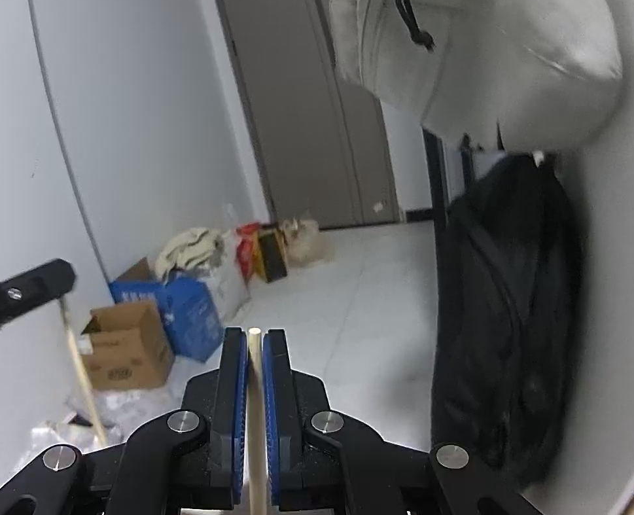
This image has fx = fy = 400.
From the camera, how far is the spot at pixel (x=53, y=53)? 107.0 cm
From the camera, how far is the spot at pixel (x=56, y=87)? 110.1 cm
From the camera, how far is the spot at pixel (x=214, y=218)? 214.3 cm
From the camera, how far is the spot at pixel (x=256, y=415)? 11.7 cm
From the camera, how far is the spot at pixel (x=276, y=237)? 199.8 cm
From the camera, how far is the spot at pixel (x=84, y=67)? 122.9 cm
